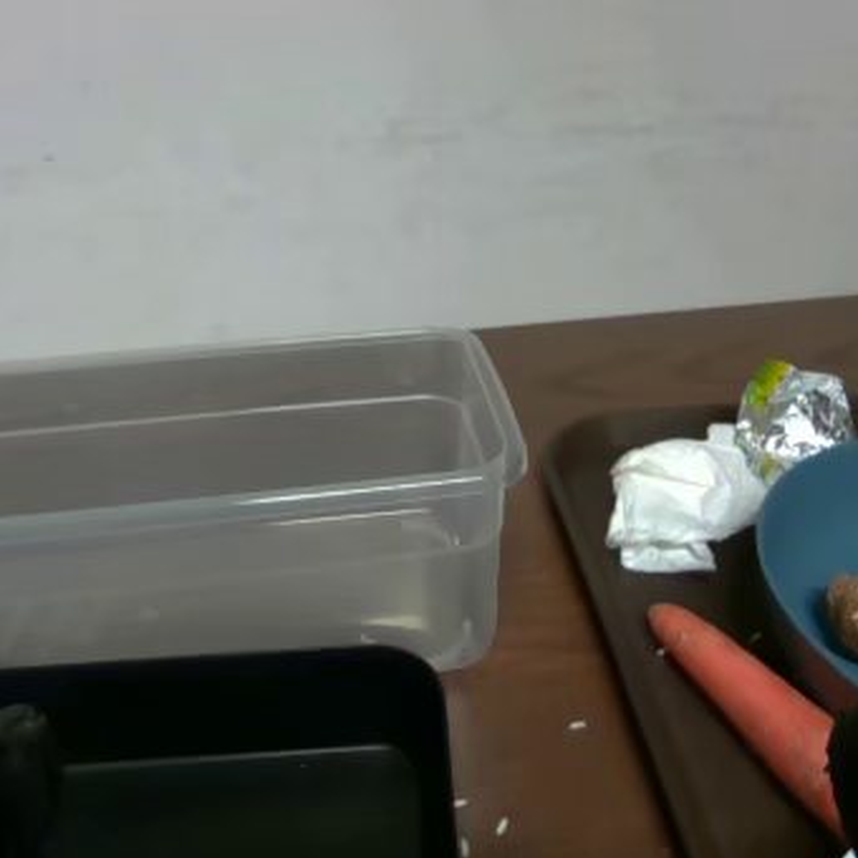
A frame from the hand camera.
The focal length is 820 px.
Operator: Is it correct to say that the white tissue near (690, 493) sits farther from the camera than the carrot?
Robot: Yes.
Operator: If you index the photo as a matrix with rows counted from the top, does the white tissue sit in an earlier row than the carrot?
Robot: Yes.
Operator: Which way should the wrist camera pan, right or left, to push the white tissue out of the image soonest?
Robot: Left.
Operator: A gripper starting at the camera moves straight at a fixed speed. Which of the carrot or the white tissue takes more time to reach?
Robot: The white tissue.
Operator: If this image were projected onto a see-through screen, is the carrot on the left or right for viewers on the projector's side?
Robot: Right.
